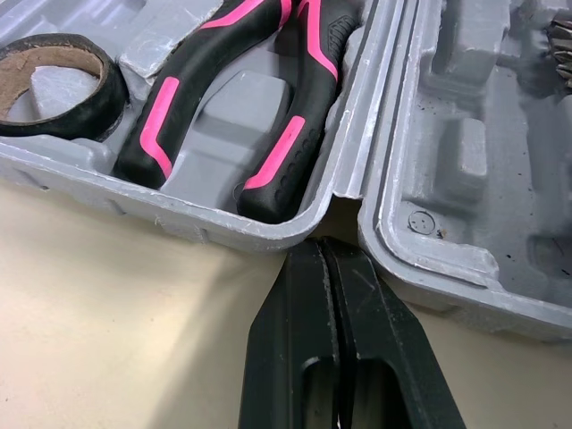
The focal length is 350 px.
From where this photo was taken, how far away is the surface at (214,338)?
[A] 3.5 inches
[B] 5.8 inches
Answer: [A] 3.5 inches
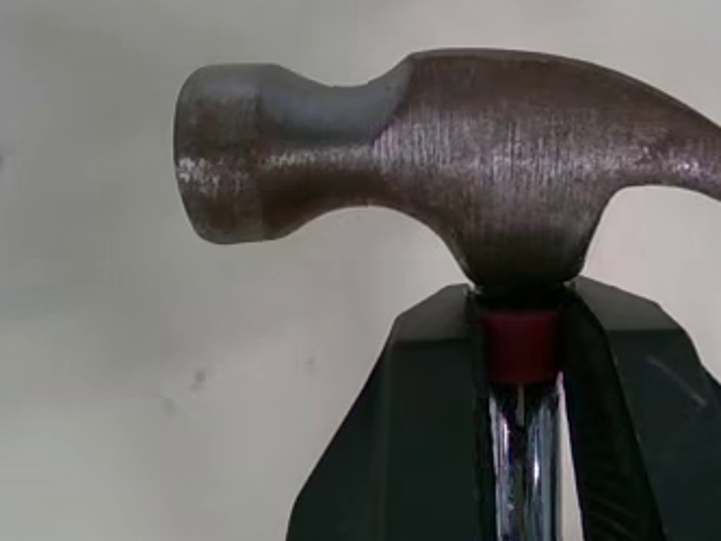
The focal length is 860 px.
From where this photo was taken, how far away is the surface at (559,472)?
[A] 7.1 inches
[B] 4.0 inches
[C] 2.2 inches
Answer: [B] 4.0 inches
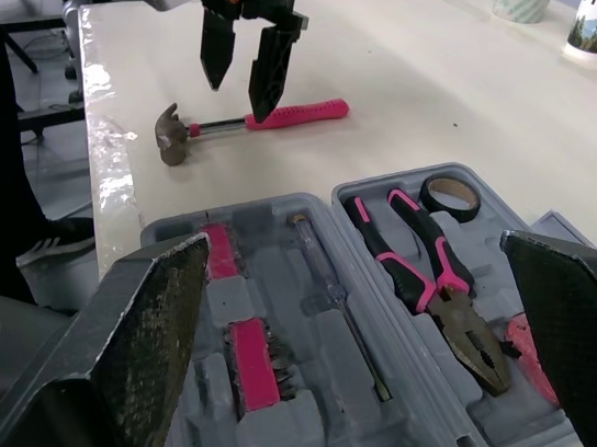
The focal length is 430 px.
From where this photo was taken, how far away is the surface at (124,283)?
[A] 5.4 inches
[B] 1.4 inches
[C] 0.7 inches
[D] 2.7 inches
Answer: [D] 2.7 inches
